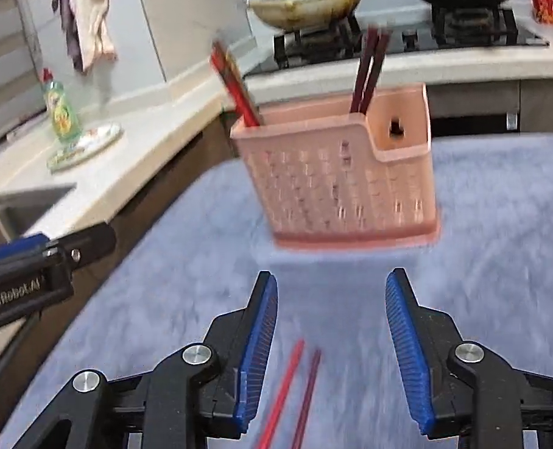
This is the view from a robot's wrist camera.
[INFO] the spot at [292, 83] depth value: 77 cm
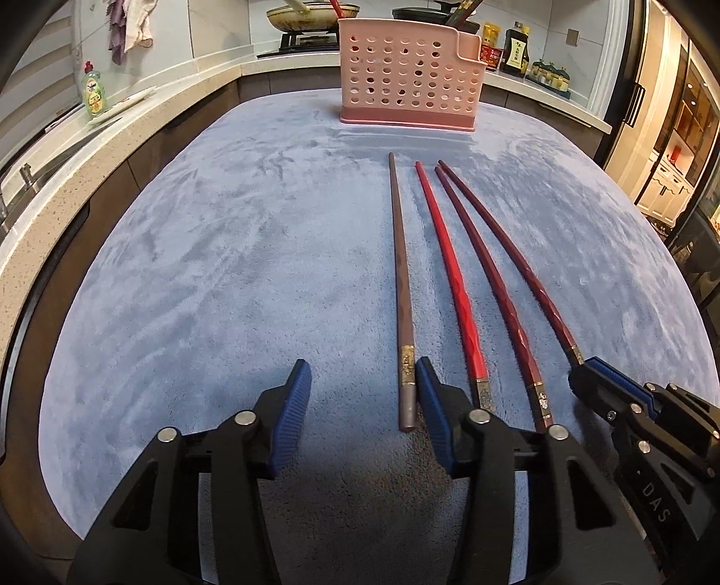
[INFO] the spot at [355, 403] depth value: 11 cm
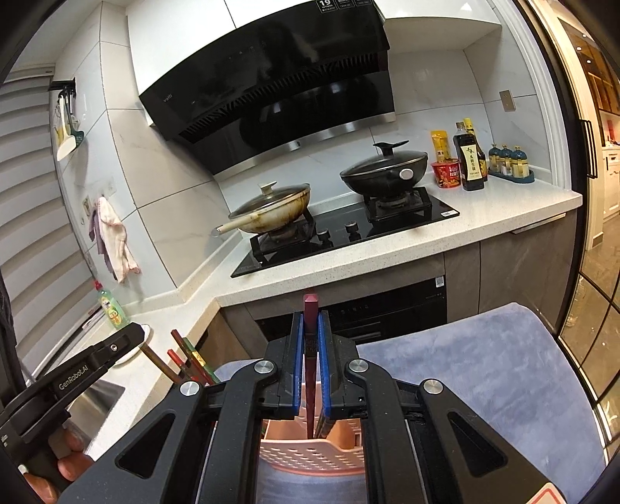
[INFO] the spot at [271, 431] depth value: 20 cm
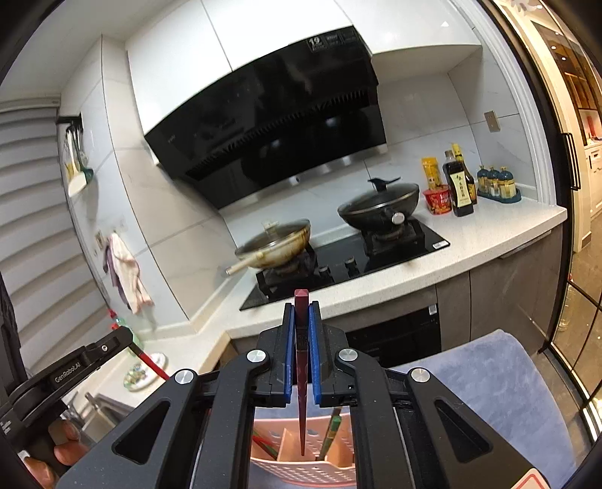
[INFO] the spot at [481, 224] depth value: 64 cm
